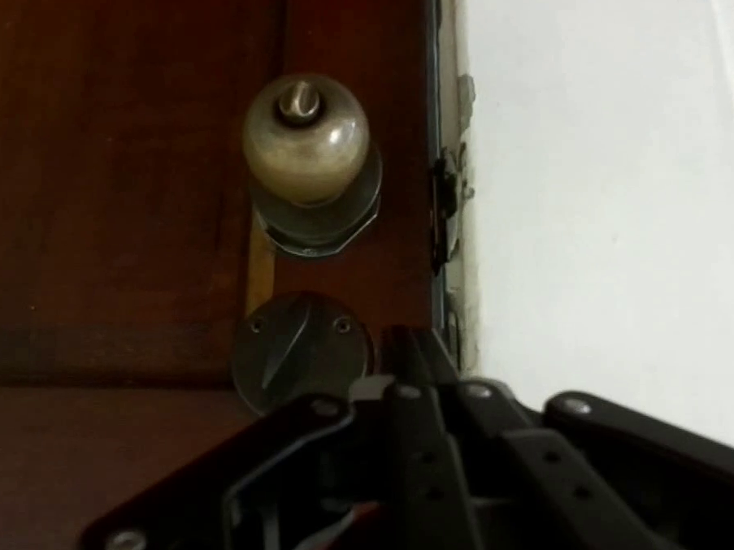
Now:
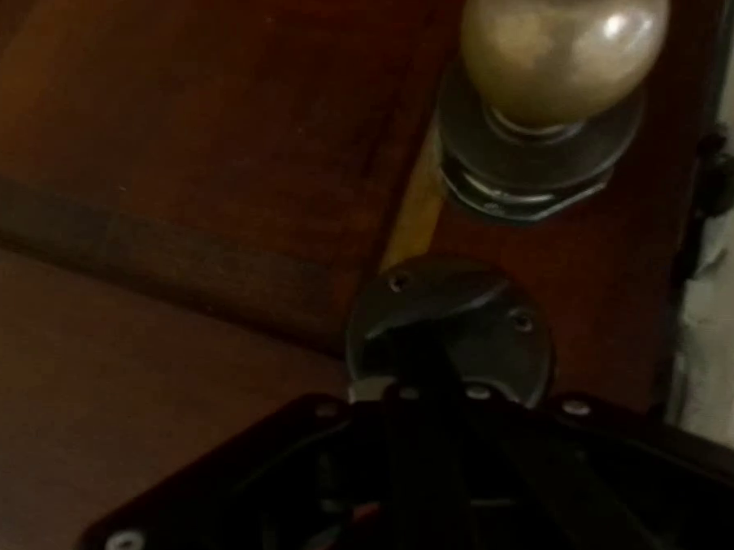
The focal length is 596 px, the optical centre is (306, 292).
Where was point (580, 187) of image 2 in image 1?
[361, 222]
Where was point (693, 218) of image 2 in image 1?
[441, 218]
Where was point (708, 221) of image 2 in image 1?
[447, 220]
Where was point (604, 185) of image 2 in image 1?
[376, 215]
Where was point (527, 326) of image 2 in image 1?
[348, 329]
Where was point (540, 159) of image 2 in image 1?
[325, 214]
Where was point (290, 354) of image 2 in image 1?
[199, 397]
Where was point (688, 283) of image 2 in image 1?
[445, 265]
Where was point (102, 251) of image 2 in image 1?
[31, 362]
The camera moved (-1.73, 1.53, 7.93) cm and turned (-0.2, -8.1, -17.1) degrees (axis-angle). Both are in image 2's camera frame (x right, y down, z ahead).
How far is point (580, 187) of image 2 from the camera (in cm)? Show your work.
Match in image 1: (361, 222)
Lens distortion: small
With the camera's turn undone = (361, 222) rotated by (0.2, 8.1, 17.1) degrees = (466, 251)
Disparity in x = 466 - 580 = -114 px
Pixels from centre = 466 - 306 = 160 px
Depth = (focal length * move right - pixels from centre * move ahead) / disparity = (596 * (-1.73) - 160 * 7.93) / (-114) = (-1031.08 - 1268.8) / (-114) = -2299.88 / (-114) = 20.2 cm
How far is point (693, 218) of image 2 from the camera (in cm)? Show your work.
Match in image 1: (441, 218)
Lens distortion: small
With the camera's turn undone = (441, 218) rotated by (0.2, 8.1, 17.1) degrees = (549, 270)
Disparity in x = 549 - 693 = -144 px
Pixels from centre = 549 - 306 = 243 px
Depth = (focal length * move right - pixels from centre * move ahead) / disparity = (596 * (-1.73) - 243 * 7.93) / (-144) = (-1031.08 - 1926.99) / (-144) = -2958.07 / (-144) = 20.5 cm
